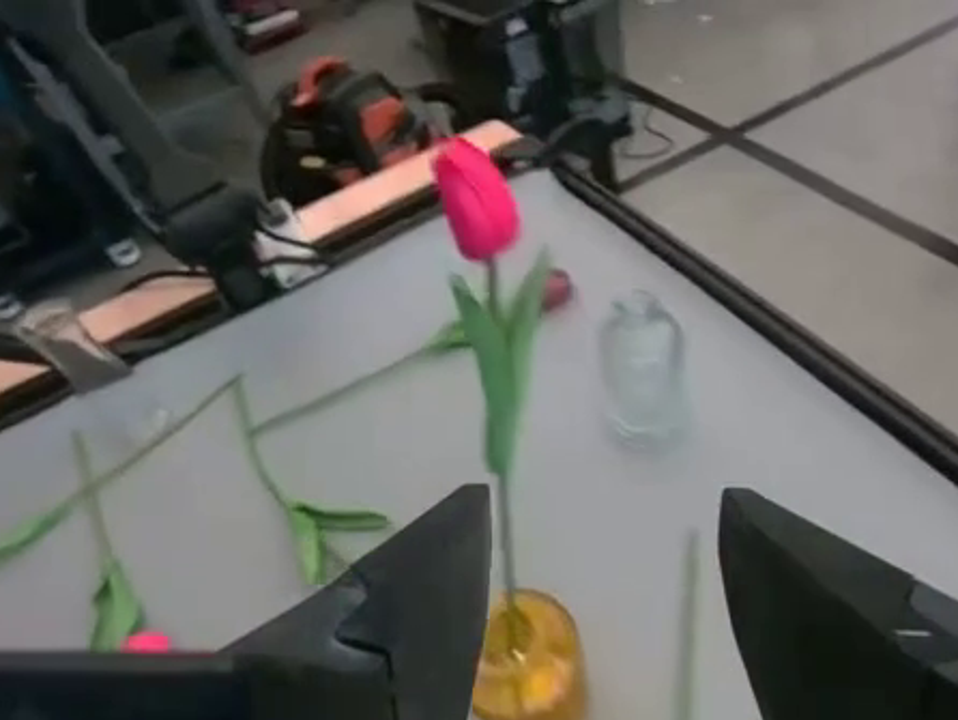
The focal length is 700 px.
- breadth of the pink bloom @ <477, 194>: 2.6 centimeters.
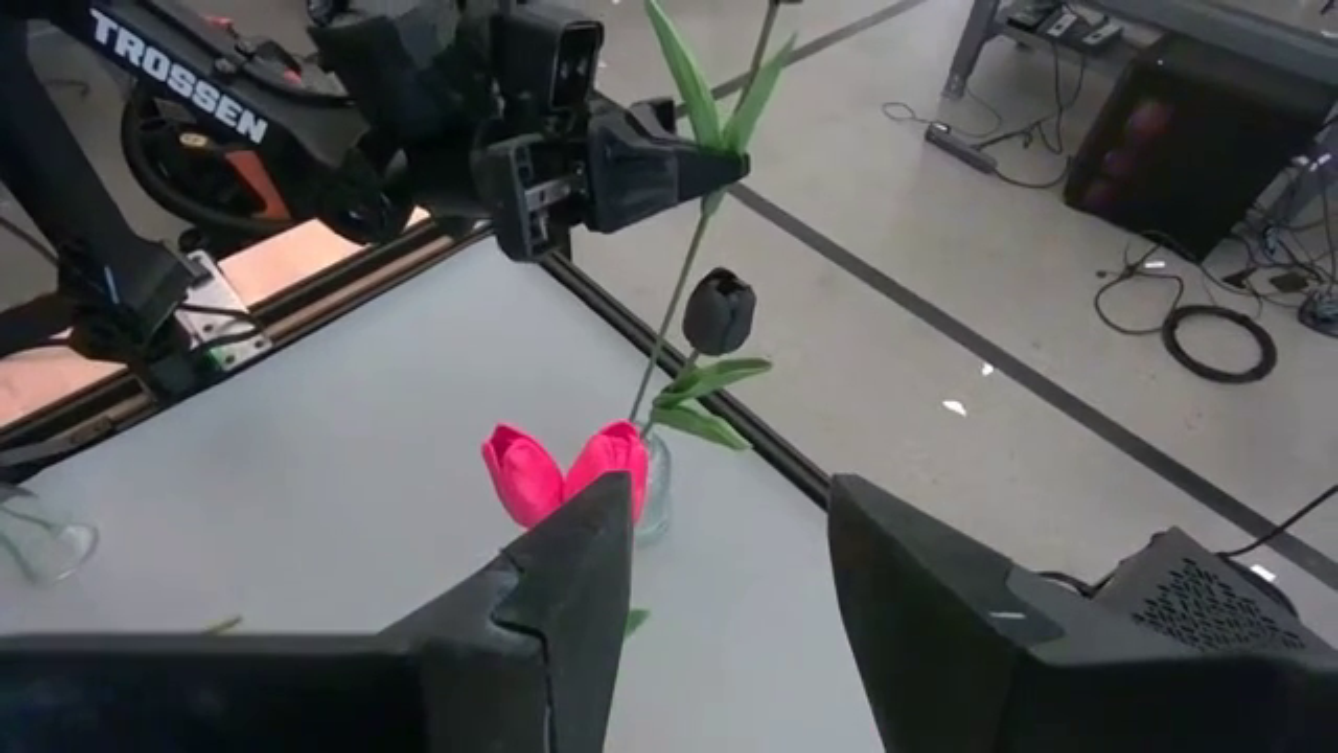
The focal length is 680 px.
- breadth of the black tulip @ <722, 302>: 3.1 centimeters.
